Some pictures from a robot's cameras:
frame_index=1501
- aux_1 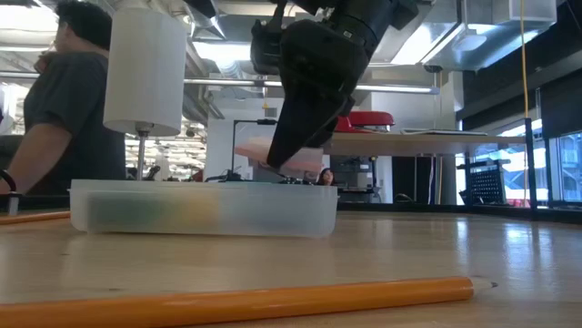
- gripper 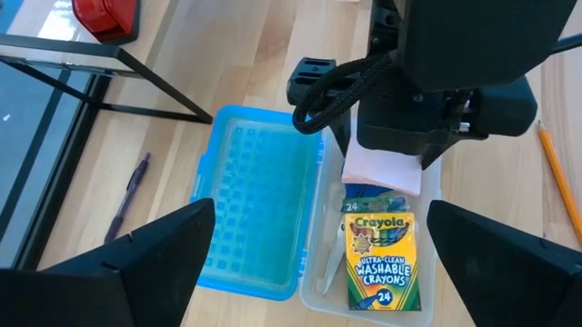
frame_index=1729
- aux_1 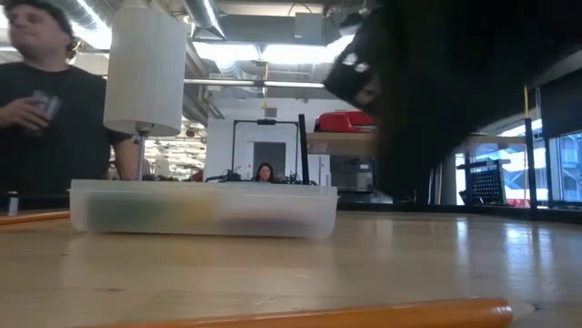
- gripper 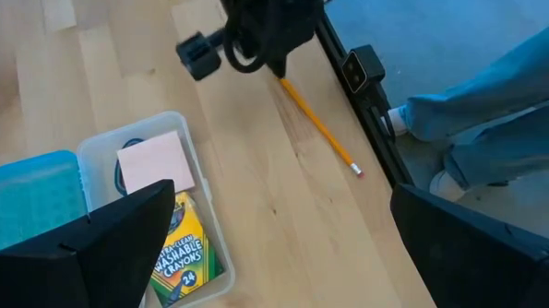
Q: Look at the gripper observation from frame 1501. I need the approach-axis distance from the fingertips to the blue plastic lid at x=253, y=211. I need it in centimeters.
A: 23.2 cm
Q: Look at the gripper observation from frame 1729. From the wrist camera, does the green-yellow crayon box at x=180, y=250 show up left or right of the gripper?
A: Left
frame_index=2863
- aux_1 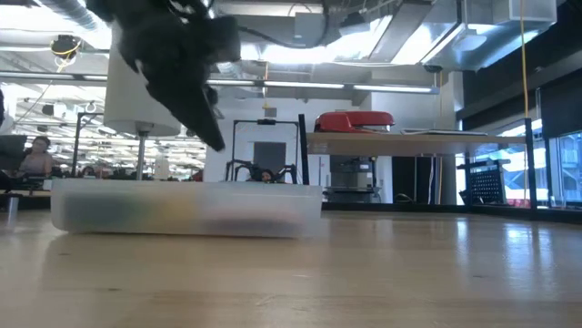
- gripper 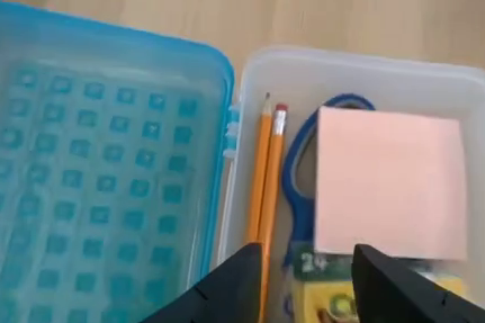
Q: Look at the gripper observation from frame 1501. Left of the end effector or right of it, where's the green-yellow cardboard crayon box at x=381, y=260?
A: Right
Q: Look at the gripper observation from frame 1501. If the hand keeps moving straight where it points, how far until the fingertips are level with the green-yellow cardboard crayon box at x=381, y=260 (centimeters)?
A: 15.3 cm
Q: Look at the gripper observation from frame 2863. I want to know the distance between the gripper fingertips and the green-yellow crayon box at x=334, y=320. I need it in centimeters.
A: 5.2 cm
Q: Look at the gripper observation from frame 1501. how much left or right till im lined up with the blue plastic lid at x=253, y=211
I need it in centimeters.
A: Left: 6.2 cm
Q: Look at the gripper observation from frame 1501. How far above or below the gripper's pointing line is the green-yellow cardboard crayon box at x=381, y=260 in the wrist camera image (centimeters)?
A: Down: 13.7 cm
